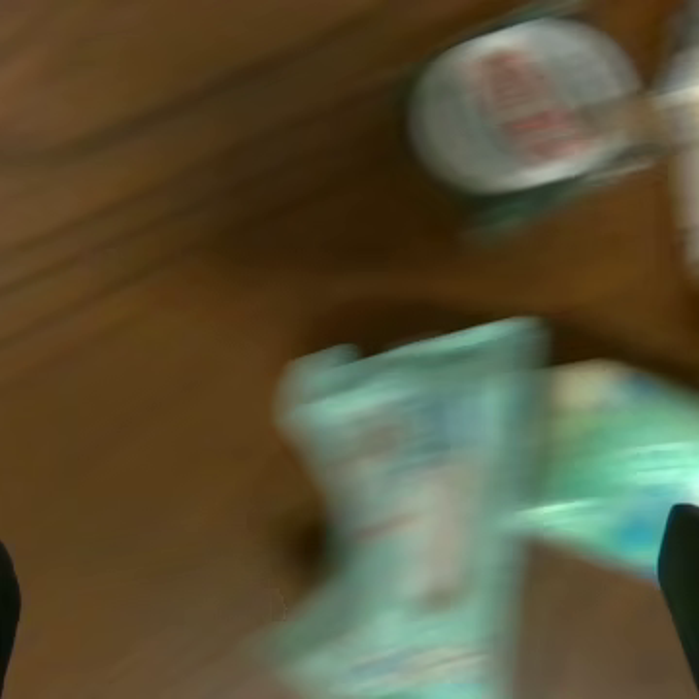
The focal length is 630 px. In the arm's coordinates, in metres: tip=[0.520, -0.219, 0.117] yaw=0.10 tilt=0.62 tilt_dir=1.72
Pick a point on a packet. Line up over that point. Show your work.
Packet: pixel (410, 420)
Spot straight below the gripper: (335, 518)
Error right in the image: about 0.023 m
Error up in the image: about 0.031 m
Image right, in the arm's axes = (cos(yaw), sin(yaw)) = (cos(0.10), sin(0.10)) = (0.995, 0.100)
Image up, in the arm's axes = (-sin(yaw), cos(yaw)) = (-0.100, 0.995)
Move = error right * image right + error up * image up = 0.023 * (0.995, 0.100) + 0.031 * (-0.100, 0.995) = (0.020, 0.033) m
Target = tip + move = (0.520, -0.219) + (0.020, 0.033) = (0.540, -0.186) m
Distance to move = sqrt(0.020^2 + 0.033^2) = 0.039 m
Lined up before the move (within 0.02 m)? 0.039 >= 0.02, so no
